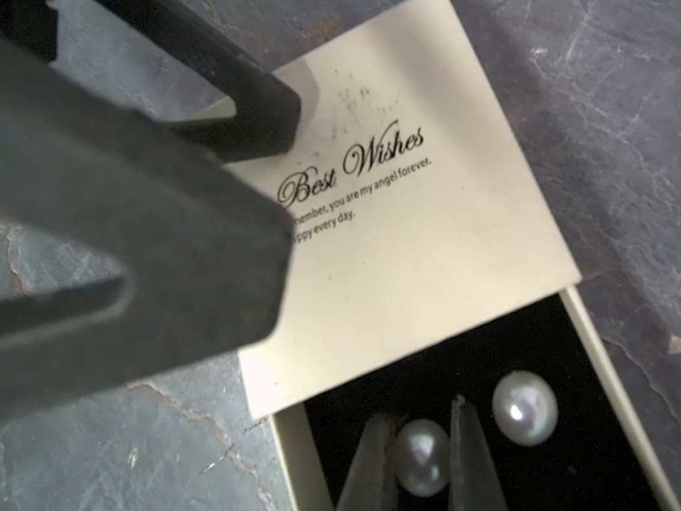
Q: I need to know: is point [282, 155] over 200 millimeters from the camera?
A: no
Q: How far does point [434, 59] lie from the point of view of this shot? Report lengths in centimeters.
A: Its depth is about 11.3 centimeters.
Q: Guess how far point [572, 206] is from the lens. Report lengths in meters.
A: Somewhere near 0.115 meters.
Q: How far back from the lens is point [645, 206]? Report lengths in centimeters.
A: It's roughly 10.7 centimeters from the lens.
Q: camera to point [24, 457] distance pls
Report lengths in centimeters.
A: It's roughly 17.8 centimeters from the lens.
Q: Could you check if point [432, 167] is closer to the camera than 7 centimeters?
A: no
